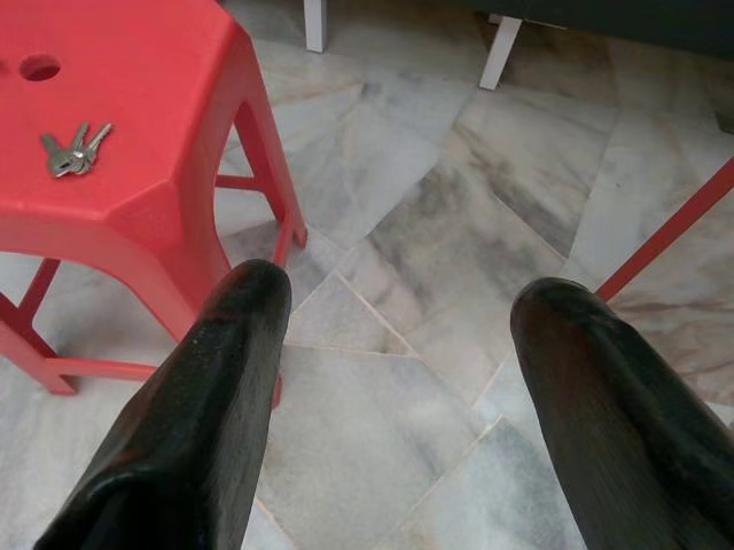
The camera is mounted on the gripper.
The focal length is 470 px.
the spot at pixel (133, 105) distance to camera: 0.341 m
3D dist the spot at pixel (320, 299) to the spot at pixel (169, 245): 0.439 m
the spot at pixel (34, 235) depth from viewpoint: 0.312 m
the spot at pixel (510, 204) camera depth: 0.873 m
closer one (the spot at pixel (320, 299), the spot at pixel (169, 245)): the spot at pixel (169, 245)
